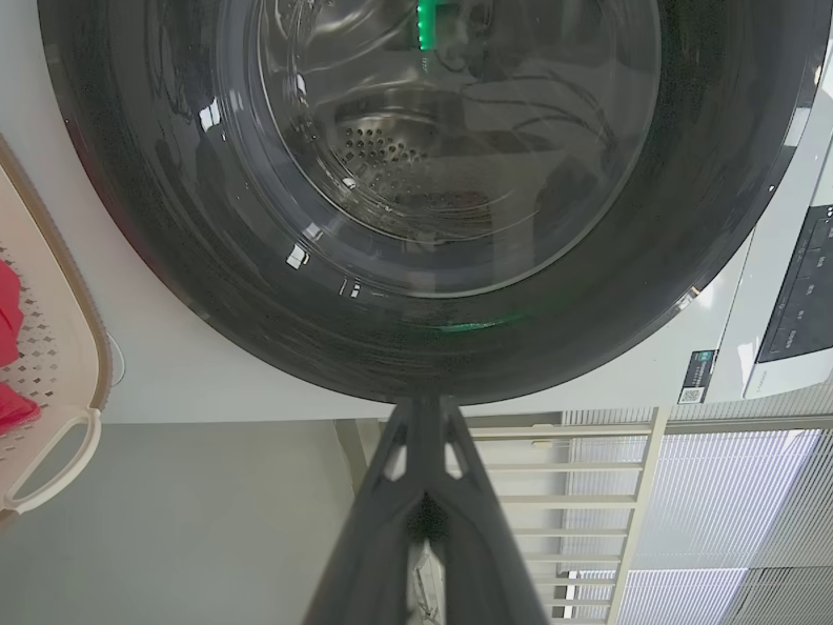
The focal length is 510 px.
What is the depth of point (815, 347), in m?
0.493
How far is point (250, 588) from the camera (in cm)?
111.2
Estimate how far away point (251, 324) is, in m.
0.444
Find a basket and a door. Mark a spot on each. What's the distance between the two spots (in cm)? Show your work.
Basket: at (78, 328), depth ≈ 47.7 cm
Door: at (171, 235), depth ≈ 39.9 cm
Offset across the image ≈ 14.6 cm
Depth offset = 47.7 - 39.9 = 7.8 cm
Distance = √(offset across the image² + depth offset²) = √(14.6² + 7.8²) = 16.6 cm
